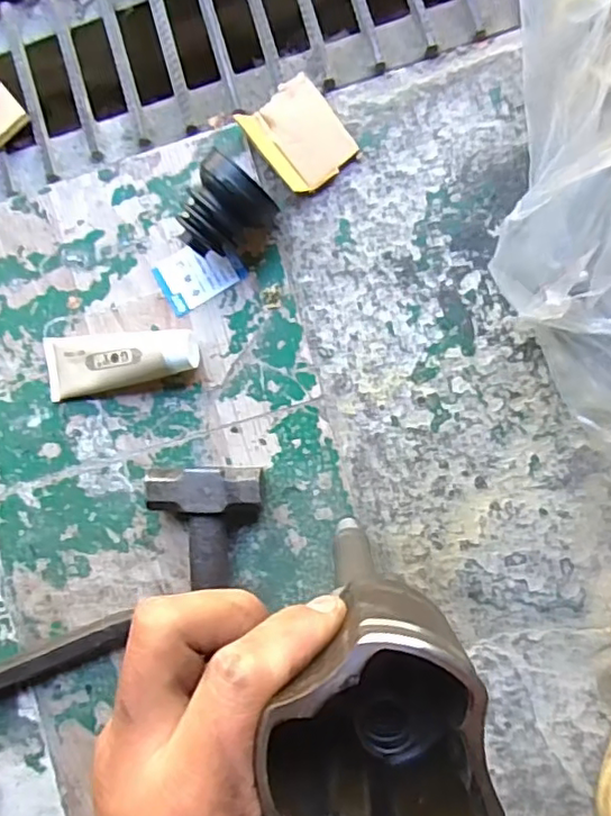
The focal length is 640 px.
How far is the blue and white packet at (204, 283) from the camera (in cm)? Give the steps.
Endpoints: (166, 299), (237, 257)
Physical size ~ 7.9 cm
Size in pixels = sqrt((237 - 166)**2 + (299 - 257)**2) = 82 px
Distance from the camera = focal length * physical size / size in pixels = 640 * 7.9 / 82 = 61.7 cm
